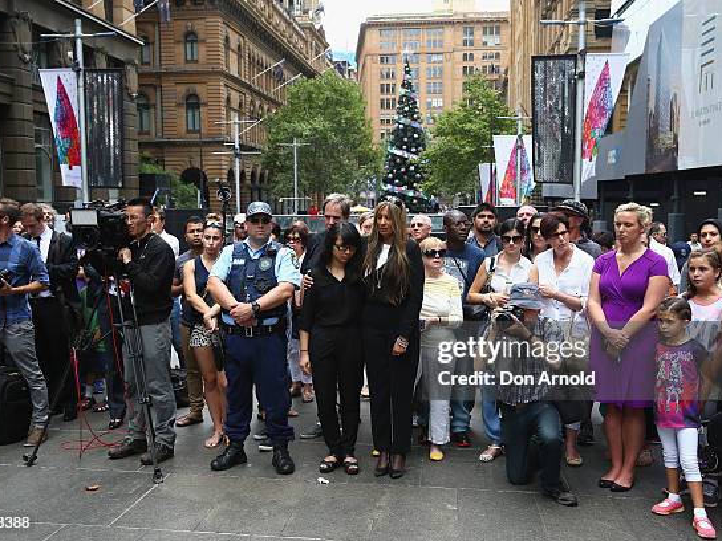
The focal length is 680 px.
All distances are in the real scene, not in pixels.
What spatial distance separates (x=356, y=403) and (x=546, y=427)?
1.58 metres

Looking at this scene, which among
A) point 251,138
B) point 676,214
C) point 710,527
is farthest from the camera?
point 251,138

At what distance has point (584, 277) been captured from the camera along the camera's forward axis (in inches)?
232

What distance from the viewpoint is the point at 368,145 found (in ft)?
207

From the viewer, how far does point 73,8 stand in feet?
89.3

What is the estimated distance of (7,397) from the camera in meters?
6.35

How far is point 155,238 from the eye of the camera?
5.93m

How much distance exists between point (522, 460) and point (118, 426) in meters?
4.07

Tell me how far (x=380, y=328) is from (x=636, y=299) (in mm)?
1987

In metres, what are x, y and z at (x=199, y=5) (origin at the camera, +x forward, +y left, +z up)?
(52.26, 12.38, 20.32)

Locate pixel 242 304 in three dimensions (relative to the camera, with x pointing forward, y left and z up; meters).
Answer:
(5.51, 0.96, -0.27)

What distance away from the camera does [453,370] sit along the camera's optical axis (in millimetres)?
6168

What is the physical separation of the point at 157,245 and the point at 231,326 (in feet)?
3.18

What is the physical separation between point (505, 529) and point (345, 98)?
186 feet

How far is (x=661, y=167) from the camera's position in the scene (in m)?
24.1

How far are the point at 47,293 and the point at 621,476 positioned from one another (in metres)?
5.71

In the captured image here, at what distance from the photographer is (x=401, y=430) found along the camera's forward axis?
5.70 meters

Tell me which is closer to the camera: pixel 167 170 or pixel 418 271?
pixel 418 271

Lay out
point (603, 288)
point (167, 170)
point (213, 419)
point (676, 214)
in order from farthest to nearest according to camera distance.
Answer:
1. point (167, 170)
2. point (676, 214)
3. point (213, 419)
4. point (603, 288)

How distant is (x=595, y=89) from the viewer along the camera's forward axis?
52.4 ft

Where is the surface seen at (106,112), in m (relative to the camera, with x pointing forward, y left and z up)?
(18.83, 7.05, 4.40)

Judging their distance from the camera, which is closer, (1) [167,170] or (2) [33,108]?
(2) [33,108]

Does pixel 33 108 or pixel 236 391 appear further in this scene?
pixel 33 108
